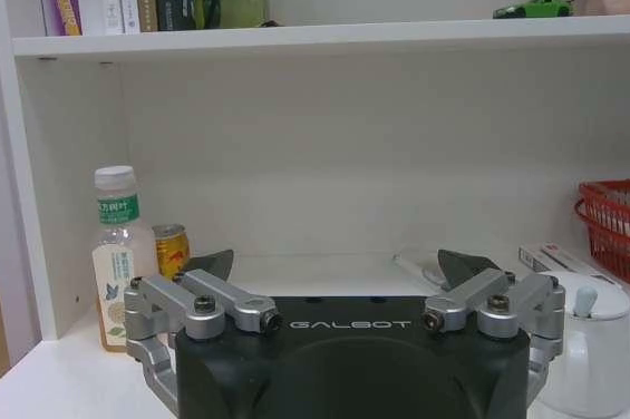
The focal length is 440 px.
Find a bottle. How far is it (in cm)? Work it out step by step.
Location: (125, 252)
Edges: (93, 259), (156, 259)
Span in the image = 156 − 93 = 63 px
Real span ≈ 6.6 cm
Depth = focal length × real span / span in the image = 440 × 6.6 / 63 = 46.1 cm
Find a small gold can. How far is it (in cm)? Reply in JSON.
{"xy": [172, 241], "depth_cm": 59.4}
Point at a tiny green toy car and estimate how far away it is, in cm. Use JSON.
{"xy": [546, 7], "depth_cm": 45.6}
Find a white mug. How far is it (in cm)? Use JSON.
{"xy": [591, 379], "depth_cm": 36.2}
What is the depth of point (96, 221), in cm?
60.8
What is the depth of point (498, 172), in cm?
70.7
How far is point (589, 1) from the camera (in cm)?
58.4
